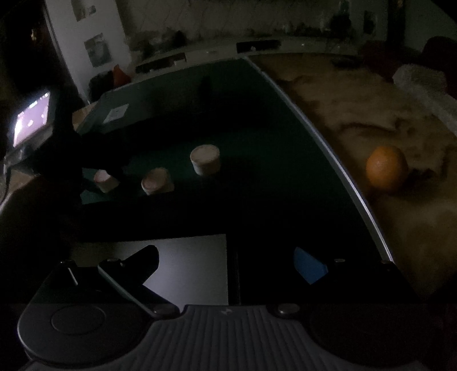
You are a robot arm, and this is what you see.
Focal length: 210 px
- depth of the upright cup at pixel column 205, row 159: 278 millimeters
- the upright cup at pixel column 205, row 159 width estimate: 39 millimeters
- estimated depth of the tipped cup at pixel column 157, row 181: 263 millimeters
